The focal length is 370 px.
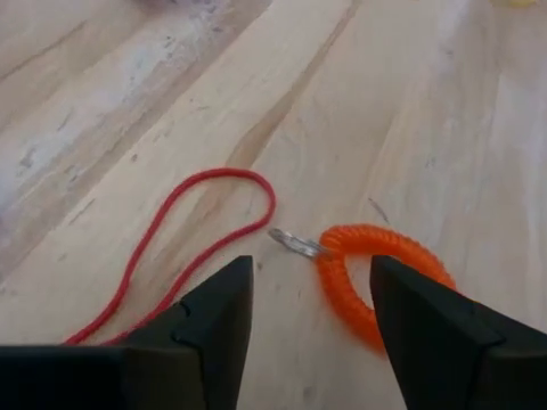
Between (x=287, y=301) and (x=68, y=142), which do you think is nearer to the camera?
(x=287, y=301)

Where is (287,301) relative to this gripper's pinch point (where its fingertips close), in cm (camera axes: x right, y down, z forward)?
(-0.7, 1.3, 1.5)

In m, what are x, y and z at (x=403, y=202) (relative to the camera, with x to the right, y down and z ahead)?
(0.054, -0.001, 0.153)

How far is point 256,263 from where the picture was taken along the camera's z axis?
0.429ft

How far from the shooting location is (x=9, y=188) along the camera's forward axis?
0.14 m

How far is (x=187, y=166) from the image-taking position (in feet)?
0.49

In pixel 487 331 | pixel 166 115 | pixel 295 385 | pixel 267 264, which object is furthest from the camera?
pixel 166 115

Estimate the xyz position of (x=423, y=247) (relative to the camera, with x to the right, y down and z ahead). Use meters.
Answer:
(0.055, 0.016, 0.135)

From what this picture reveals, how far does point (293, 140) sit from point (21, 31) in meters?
0.15

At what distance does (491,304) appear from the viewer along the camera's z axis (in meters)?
0.13

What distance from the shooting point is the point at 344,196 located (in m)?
0.15

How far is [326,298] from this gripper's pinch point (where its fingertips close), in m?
0.02

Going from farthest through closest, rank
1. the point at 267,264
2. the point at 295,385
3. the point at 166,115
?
1. the point at 166,115
2. the point at 267,264
3. the point at 295,385

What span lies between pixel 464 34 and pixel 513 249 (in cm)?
15.5

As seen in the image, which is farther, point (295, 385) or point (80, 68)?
point (80, 68)

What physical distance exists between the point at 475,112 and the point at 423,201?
0.241ft

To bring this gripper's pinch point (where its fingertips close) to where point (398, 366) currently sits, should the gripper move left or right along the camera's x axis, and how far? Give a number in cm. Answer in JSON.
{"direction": "right", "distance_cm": 1.9}

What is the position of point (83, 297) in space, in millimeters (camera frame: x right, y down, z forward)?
(-60, 29, 117)

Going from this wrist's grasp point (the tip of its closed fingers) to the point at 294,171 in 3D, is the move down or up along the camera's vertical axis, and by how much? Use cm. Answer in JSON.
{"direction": "up", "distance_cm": 3.4}

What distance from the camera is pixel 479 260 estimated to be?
0.466 feet

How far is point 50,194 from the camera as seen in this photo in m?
0.14

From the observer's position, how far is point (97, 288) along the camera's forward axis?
0.12 meters

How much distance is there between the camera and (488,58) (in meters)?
0.22

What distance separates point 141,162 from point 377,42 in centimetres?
15.4

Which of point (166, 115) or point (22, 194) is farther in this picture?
point (166, 115)

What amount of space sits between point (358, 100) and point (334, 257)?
0.302 feet

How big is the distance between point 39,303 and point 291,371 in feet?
0.27
